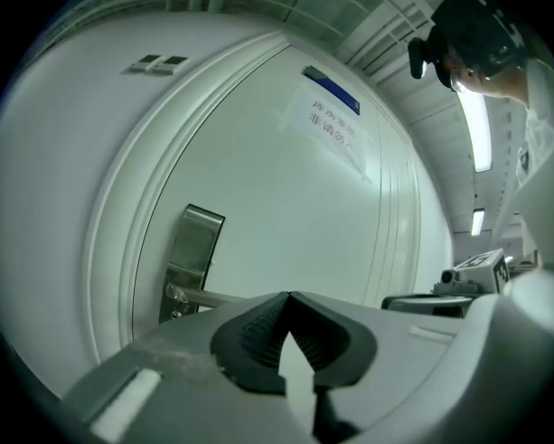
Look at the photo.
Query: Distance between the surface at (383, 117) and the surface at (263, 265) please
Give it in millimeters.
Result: Around 987 millimeters.
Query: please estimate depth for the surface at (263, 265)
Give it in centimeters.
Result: It's 25.9 centimeters away.
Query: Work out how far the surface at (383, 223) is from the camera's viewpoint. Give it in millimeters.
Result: Approximately 412 millimeters.
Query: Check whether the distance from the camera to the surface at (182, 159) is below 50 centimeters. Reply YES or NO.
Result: YES
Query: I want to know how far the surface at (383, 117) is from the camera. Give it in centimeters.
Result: 54.1 centimeters.
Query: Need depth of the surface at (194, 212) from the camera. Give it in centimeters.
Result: About 21.5 centimeters.
